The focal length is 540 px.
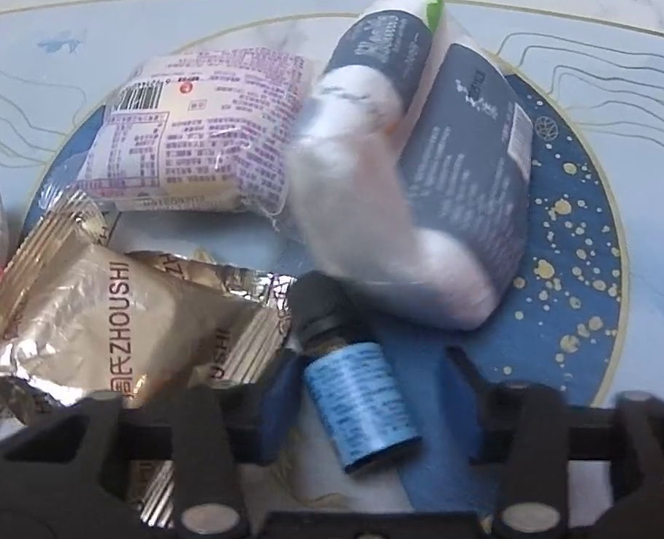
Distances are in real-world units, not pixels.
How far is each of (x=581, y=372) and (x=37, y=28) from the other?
0.351 m

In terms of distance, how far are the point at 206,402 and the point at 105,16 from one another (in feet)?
0.916

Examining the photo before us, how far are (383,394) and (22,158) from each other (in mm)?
210

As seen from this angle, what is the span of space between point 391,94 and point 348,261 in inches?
1.85

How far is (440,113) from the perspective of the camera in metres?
0.169

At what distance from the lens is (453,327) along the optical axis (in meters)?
0.168

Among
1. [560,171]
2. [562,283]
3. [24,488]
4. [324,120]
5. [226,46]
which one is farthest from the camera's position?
[226,46]

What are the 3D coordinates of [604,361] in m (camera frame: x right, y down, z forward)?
(0.092, 0.032, 0.167)

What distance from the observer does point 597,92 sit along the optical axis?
8.74 inches

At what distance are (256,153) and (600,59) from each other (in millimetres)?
181

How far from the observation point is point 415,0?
173mm

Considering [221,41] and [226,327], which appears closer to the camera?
[226,327]

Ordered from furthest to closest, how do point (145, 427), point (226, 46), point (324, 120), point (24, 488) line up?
point (226, 46) > point (324, 120) > point (145, 427) > point (24, 488)

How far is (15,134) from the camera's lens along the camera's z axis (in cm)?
24.2

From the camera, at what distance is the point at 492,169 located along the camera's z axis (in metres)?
0.165

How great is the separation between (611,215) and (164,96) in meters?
0.174

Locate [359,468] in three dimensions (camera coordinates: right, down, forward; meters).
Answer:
(0.008, 0.061, 0.160)

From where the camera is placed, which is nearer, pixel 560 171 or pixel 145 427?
pixel 145 427

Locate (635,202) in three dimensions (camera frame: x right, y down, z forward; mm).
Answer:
(122, -26, 194)

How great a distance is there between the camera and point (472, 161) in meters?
0.164

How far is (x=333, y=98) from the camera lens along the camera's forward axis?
0.132 m

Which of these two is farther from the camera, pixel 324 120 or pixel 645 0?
pixel 645 0

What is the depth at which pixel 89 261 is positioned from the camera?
0.527 feet
